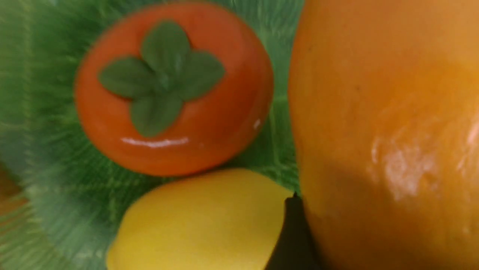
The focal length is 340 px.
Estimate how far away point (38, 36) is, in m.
0.19
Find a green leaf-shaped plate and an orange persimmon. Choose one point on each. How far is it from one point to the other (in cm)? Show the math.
Green leaf-shaped plate: pixel (82, 190), depth ≈ 19.4 cm
Orange persimmon: pixel (215, 128), depth ≈ 14.3 cm
Difference across the image ≈ 8.7 cm
Depth difference = 19.4 - 14.3 = 5.1 cm
Total distance = √(difference across the image² + depth difference²) = √(8.7² + 5.1²) = 10.1 cm
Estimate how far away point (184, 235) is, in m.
0.13
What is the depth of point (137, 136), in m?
0.14
